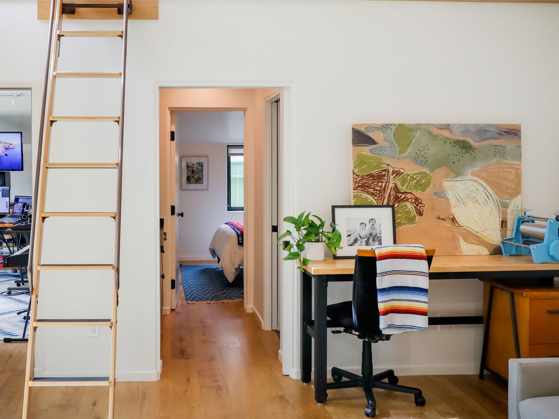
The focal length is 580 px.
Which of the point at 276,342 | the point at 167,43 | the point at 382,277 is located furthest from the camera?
the point at 276,342

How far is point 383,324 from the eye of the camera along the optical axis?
3159mm

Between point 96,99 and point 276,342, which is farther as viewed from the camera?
point 276,342

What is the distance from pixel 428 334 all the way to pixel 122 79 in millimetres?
2562

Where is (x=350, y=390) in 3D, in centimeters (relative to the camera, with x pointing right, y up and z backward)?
(45, -113, -369)

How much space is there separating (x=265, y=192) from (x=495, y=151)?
189 centimetres

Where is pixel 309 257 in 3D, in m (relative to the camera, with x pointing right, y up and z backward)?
(0.18, -0.30, -3.63)

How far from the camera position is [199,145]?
9293 mm

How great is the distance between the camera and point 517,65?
13.0 feet

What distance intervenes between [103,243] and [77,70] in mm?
1127

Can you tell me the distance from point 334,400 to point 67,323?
5.39ft

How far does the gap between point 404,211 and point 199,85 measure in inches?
61.7

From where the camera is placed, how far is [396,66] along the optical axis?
12.7 feet

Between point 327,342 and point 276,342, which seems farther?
point 276,342

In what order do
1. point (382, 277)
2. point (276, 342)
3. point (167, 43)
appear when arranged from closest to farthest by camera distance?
point (382, 277)
point (167, 43)
point (276, 342)

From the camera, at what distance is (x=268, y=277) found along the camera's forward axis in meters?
4.97

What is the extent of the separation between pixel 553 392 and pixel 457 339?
4.66 ft

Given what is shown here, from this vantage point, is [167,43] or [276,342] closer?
[167,43]

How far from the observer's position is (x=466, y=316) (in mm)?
4013

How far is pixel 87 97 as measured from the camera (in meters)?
3.65

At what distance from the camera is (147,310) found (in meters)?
3.73

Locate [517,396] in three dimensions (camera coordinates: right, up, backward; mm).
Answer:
(1040, -819, -2593)

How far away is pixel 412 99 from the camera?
3894 millimetres
